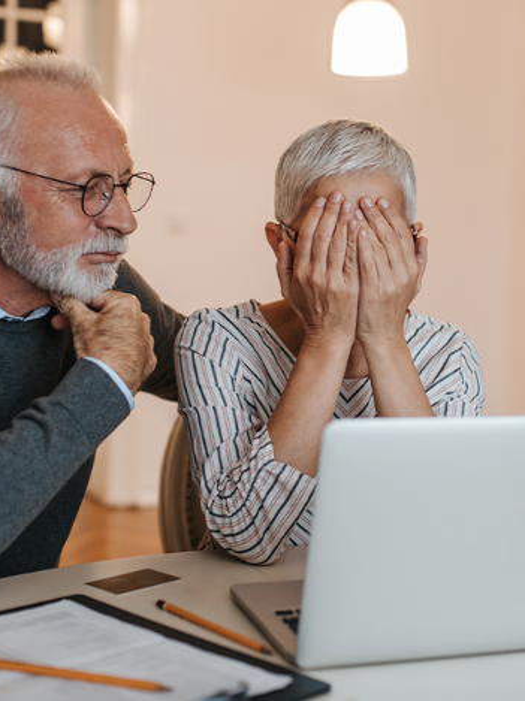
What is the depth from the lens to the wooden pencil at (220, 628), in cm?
77.8
